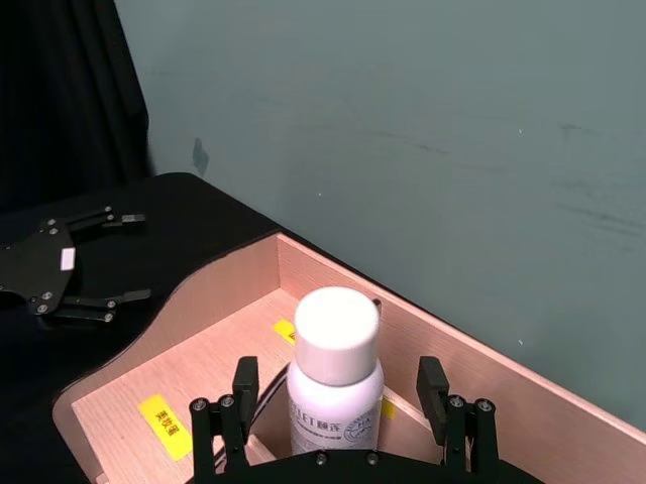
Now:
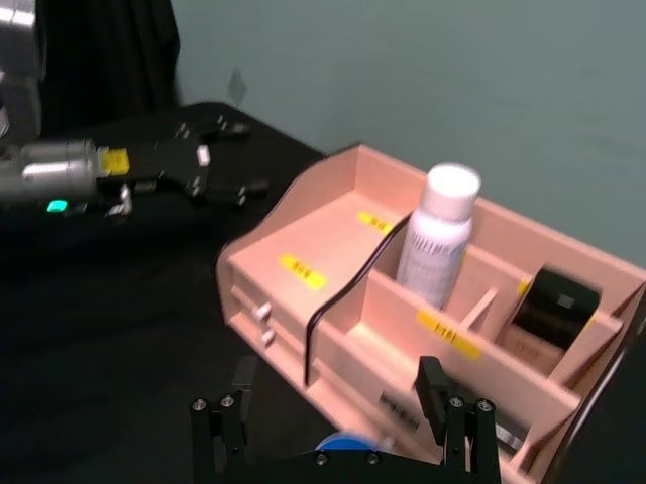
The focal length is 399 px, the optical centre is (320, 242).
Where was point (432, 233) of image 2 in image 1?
[313, 402]
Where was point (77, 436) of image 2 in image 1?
out of view
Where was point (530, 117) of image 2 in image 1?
[504, 186]
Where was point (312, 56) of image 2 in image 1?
[263, 123]
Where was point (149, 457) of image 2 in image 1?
out of view
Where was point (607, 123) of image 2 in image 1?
[602, 194]
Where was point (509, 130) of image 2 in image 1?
[480, 202]
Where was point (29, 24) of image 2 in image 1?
out of view
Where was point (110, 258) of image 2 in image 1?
out of view
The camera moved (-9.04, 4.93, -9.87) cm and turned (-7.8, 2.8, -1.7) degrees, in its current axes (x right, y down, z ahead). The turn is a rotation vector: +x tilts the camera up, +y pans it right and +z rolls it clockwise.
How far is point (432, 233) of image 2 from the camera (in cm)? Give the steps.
Same point in image 1: (313, 402)
Lens distortion: small
Without the rotation = (313, 402) rotated by (7.8, -2.8, 1.7) degrees = (290, 342)
Parallax in x = 290 - 432 = -142 px
Pixels from centre = 290 - 320 = -30 px
Depth = (focal length × move right - pixels from centre × move ahead) / parallax = (399 × (-9.04) - (-30) × (-9.87)) / (-142) = (-3606.96 - 296.1) / (-142) = -3903.06 / (-142) = 27.5 cm
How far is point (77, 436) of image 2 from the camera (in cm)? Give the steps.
Same point in image 1: out of view, so can't triangulate
Depth ≈ 30.7 cm
